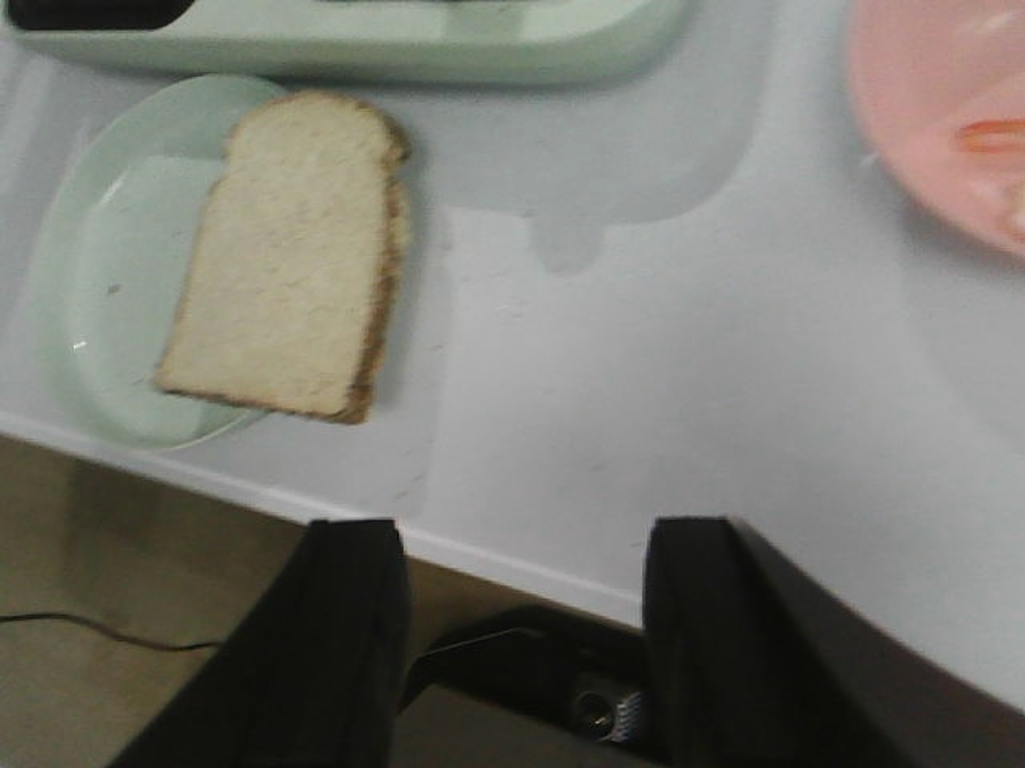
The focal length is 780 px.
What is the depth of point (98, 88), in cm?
41.9
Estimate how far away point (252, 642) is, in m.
0.08
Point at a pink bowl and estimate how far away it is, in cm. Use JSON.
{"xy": [937, 64], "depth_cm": 24.8}
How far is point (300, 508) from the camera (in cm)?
31.8
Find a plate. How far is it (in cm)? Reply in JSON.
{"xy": [116, 239], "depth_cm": 38.4}
